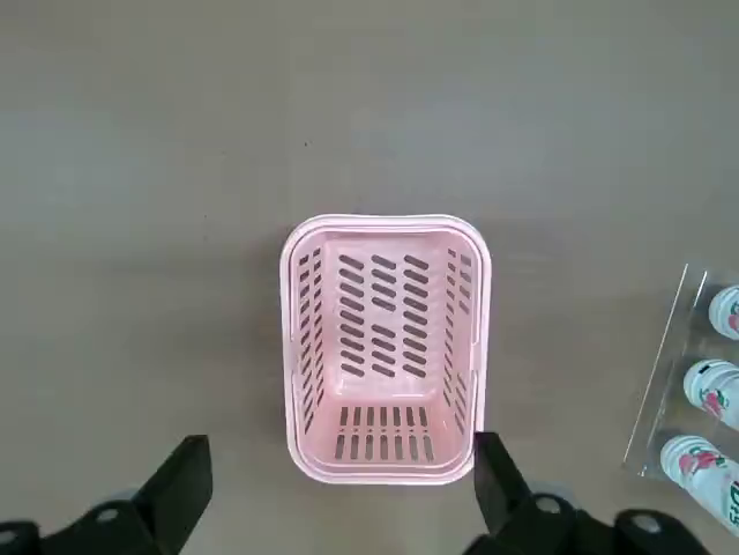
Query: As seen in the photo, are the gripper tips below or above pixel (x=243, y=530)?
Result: In the photo, the gripper tips are above pixel (x=243, y=530).
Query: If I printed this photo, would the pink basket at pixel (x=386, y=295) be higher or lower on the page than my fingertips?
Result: The pink basket at pixel (x=386, y=295) is higher in the photo.
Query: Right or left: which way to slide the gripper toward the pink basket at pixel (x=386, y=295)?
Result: From what I can see, right.
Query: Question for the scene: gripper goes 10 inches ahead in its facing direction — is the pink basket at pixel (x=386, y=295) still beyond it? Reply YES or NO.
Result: YES
